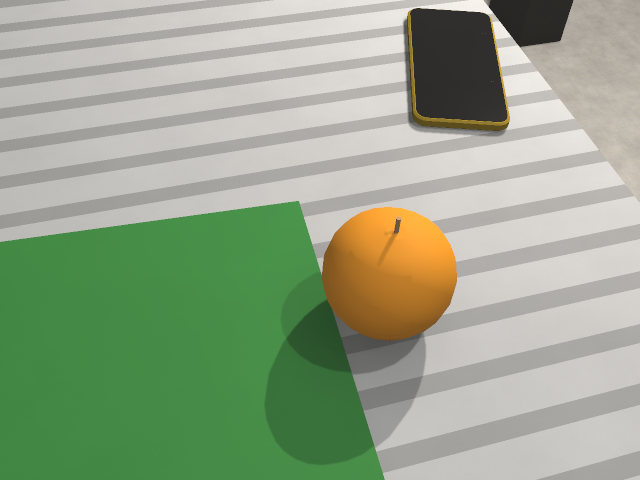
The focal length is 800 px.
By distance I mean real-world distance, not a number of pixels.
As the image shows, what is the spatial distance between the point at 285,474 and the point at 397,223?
0.14 metres

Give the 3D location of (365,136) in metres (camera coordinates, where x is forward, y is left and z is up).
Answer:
(0.574, -0.033, 0.075)

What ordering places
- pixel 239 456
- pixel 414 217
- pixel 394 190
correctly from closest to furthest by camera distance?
pixel 239 456, pixel 414 217, pixel 394 190

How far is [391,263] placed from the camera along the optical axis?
1.339 ft

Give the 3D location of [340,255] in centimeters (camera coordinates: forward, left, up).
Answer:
(42.1, -1.1, -0.8)

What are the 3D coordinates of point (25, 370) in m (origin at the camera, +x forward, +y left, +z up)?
(0.431, 0.159, -0.071)

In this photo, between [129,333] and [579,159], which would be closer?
[129,333]

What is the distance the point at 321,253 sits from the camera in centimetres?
49.8

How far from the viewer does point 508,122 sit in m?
0.58

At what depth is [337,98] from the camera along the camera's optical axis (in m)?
0.60

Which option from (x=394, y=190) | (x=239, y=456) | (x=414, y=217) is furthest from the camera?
(x=394, y=190)

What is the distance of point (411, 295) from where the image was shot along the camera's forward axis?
409mm

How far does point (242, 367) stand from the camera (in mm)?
439

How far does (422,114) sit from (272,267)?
177 millimetres

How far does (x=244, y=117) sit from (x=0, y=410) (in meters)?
0.27

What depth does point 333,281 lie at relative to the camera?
0.42 m

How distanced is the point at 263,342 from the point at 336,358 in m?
0.04

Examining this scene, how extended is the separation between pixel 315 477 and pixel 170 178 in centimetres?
23.3

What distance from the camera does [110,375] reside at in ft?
1.42

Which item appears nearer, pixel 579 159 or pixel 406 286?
pixel 406 286

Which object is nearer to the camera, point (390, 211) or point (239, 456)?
point (239, 456)

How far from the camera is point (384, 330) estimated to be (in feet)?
1.38

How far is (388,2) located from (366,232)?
1.126 feet
